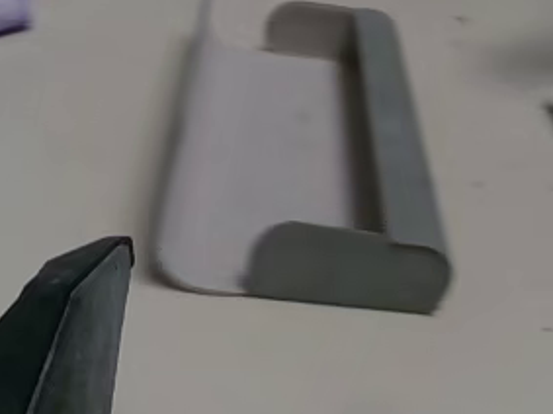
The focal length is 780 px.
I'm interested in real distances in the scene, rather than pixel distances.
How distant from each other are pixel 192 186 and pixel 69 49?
0.350 ft

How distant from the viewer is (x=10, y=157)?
25.5 centimetres

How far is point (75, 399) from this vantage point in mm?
93

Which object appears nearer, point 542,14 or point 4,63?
point 4,63

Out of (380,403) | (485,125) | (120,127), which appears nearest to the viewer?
(380,403)

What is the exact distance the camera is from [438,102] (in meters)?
0.317

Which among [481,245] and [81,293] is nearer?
[81,293]

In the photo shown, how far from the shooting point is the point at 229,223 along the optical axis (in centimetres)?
24.0

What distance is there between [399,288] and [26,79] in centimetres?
17.0

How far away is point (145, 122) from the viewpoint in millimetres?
280

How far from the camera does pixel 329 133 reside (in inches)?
11.32

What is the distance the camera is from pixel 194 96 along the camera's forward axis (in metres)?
0.292

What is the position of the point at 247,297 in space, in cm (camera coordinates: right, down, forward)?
(-0.8, 2.6, 21.7)

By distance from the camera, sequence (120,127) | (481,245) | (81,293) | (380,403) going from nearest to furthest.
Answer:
(81,293) < (380,403) < (481,245) < (120,127)

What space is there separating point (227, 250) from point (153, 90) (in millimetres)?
96

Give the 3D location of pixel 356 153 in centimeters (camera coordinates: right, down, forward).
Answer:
(2.9, -2.0, 27.9)

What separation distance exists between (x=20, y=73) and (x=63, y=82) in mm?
18

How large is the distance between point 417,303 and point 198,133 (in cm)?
10.4

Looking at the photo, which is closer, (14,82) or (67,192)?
(67,192)

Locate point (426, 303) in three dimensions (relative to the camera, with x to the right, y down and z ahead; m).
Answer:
(0.043, 0.027, 0.218)

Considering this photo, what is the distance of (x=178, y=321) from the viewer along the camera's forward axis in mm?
207

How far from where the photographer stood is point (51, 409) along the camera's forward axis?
0.084 metres
